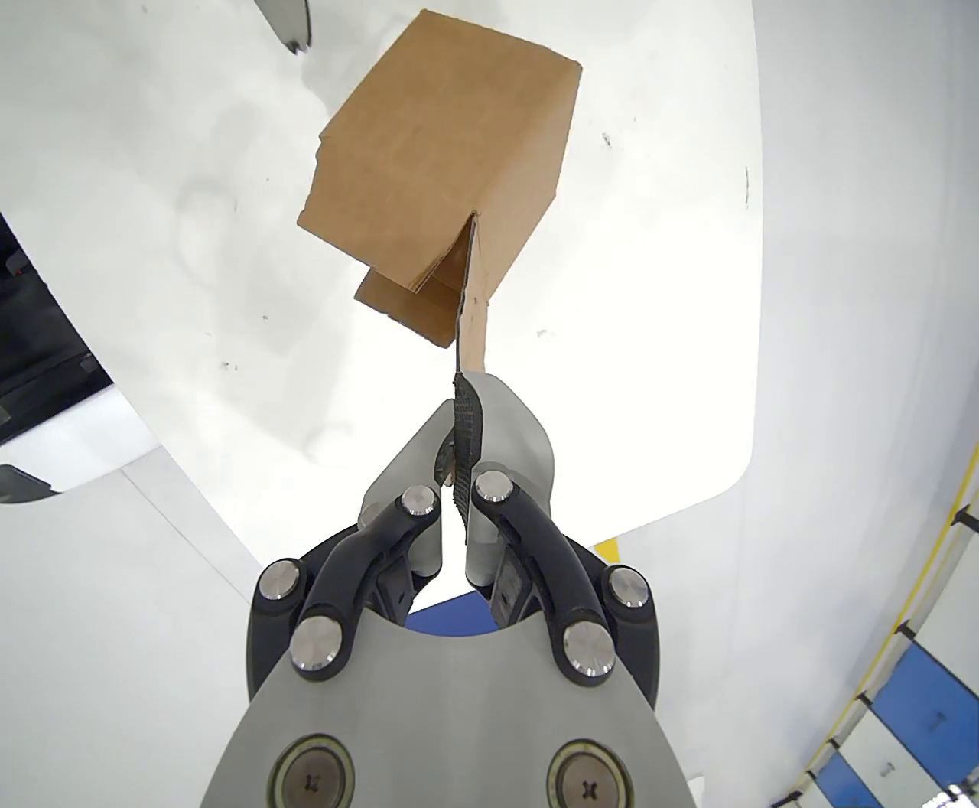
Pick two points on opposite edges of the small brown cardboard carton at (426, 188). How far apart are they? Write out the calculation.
Actual size ≈ 13.1 cm
Endpoints: (376, 309), (494, 31)
Size in the image = sqrt((494 - 376)^2 + (309 - 31)^2) = 302 px
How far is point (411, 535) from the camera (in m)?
0.079
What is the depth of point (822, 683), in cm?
259.2
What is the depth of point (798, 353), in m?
1.232
